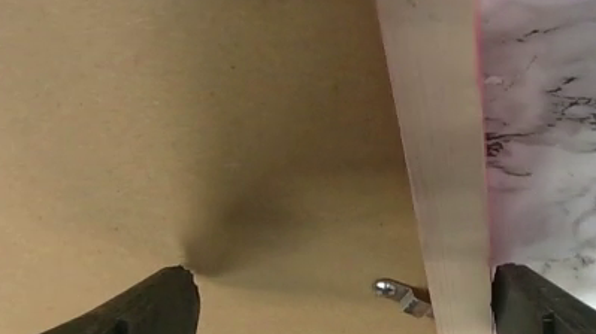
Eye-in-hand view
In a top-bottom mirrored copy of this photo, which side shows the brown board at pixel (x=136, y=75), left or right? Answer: Left.
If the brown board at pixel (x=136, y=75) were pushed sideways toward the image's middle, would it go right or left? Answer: Right.
